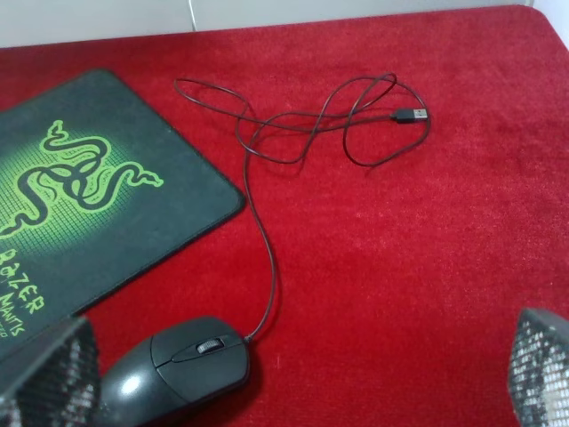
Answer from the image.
**Depth reading at point (459,252)? (in inches)**
Point (459,252) is at a depth of 16.8 in.

**From the camera, how far is point (135,174)? (in inches)**
Along the camera's viewing axis, point (135,174) is 19.5 in out.

**the depth at point (335,316)? (in inches)**
The distance between the camera and point (335,316) comes out to 15.6 in.

**How far does point (225,157) lie from the point of view of this shot? (in inches)**
Point (225,157) appears at a camera distance of 20.0 in.

**what is distance between point (98,148) and point (220,25)
(in inches)**
Point (98,148) and point (220,25) are 8.8 in apart.

**Find which of point (98,148) and point (220,25) lies farther from the camera.**
Ranking point (98,148) and point (220,25) by depth, the farther comes out as point (220,25).

**Say how far point (135,174) is from point (335,316). (in inches)**
The Euclidean distance from point (135,174) to point (335,316) measures 9.1 in.

**In this picture, how far from the camera is point (233,223)? (in inches)**
The z-distance from the camera to point (233,223) is 18.0 in.

